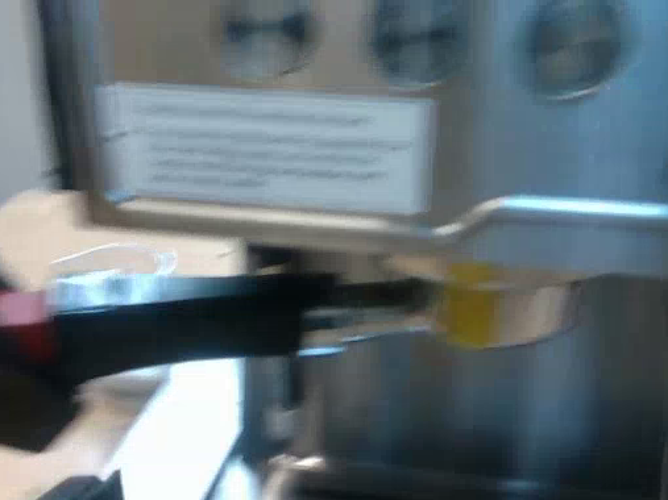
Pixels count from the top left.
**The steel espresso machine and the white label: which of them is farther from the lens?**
The steel espresso machine.

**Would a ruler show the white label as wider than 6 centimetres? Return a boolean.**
False

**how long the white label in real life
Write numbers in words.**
Seven centimetres.

